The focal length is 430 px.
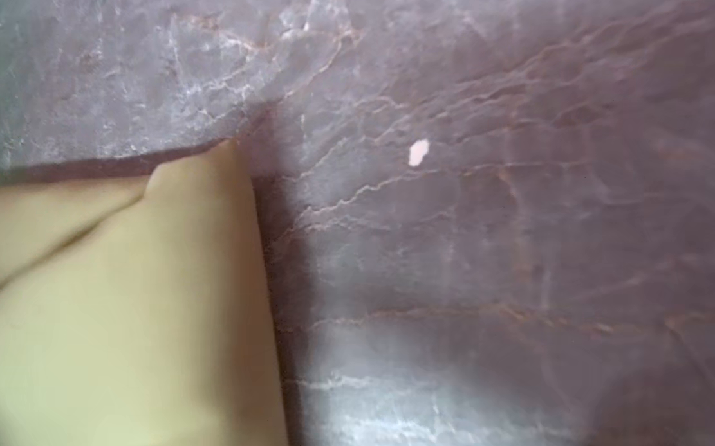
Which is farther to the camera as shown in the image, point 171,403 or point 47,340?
point 47,340

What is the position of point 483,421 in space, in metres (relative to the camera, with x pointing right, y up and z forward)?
(0.033, -0.050, 0.116)

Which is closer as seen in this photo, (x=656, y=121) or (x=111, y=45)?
(x=656, y=121)

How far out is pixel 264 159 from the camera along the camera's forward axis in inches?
5.94

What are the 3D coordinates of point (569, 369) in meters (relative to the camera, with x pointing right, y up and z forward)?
(0.051, -0.034, 0.109)

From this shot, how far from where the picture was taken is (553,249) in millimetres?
113

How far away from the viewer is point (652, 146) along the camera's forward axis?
0.348 ft

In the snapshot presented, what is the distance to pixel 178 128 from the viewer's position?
0.169 meters

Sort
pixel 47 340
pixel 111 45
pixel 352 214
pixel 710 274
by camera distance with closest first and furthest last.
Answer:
1. pixel 710 274
2. pixel 352 214
3. pixel 47 340
4. pixel 111 45

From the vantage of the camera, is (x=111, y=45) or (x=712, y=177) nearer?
(x=712, y=177)

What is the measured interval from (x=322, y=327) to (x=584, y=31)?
0.339 feet

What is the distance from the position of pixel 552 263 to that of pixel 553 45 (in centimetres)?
5.1

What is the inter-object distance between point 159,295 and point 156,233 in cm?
2.0

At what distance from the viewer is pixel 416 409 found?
0.123 meters

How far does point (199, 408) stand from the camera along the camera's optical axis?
0.136 metres

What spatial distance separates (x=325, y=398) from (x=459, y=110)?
3.55 inches

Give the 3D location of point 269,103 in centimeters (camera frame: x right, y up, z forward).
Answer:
(-3.1, 3.9, 15.2)

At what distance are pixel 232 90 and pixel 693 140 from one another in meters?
0.136

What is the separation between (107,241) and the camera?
15.2cm

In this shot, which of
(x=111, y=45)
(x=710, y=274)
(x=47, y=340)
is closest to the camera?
(x=710, y=274)

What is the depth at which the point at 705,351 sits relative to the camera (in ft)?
0.326

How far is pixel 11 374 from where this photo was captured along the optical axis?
17.0cm
